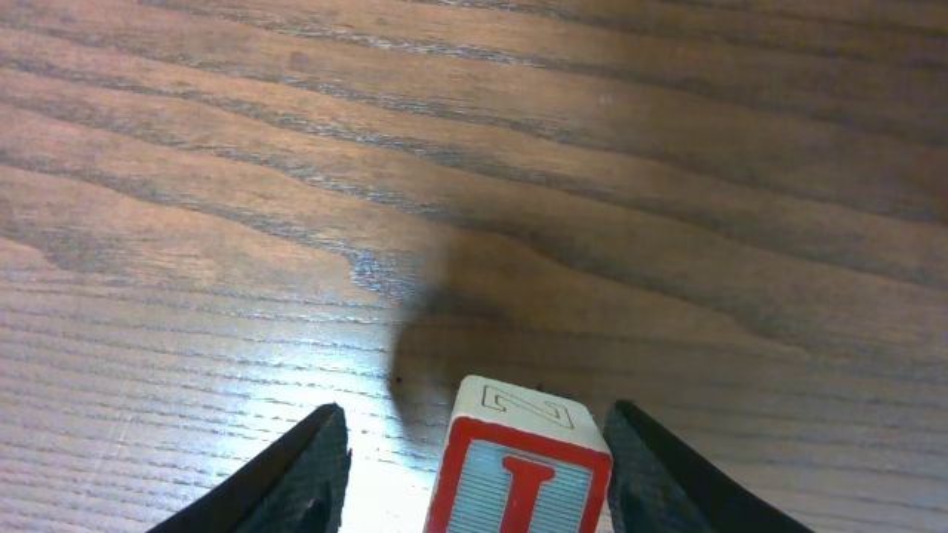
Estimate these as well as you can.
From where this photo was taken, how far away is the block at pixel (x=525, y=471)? 3.4 inches
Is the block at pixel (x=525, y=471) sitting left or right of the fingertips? right
